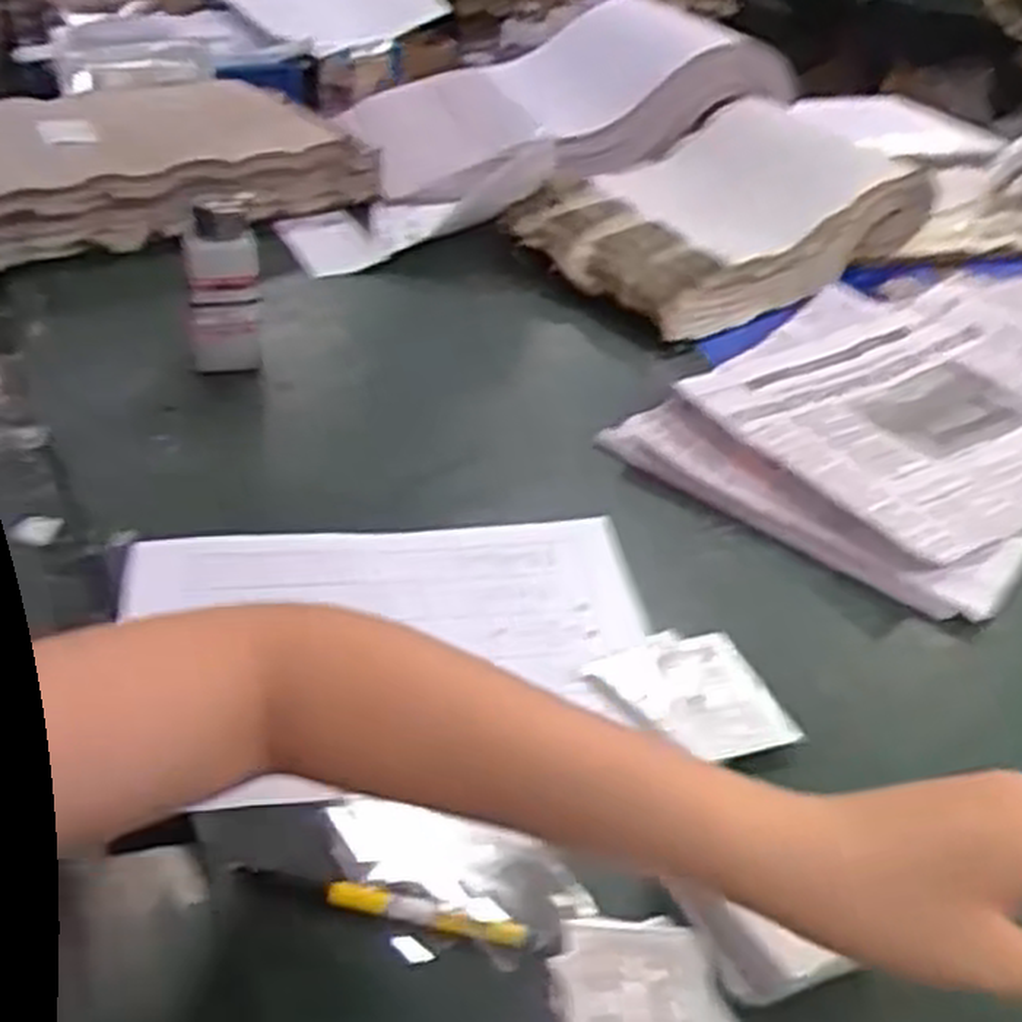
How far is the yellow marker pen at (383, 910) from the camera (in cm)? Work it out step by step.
Opposite edges: (234, 867), (535, 940)
True size across the line of sight ~ 13.5 cm
Apparent size = sqrt((535 - 234)**2 + (940 - 867)**2) = 310 px
Focal length ~ 1090 px
Depth = focal length * true size / apparent size = 1090 * 13.5 / 310 = 47.5 cm
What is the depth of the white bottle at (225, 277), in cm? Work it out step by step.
Opposite edges: (216, 200), (230, 373)
True size across the line of sight ~ 12.8 cm
Apparent size = sqrt((230 - 216)**2 + (373 - 200)**2) = 174 px
Depth = focal length * true size / apparent size = 1090 * 12.8 / 174 = 80.2 cm
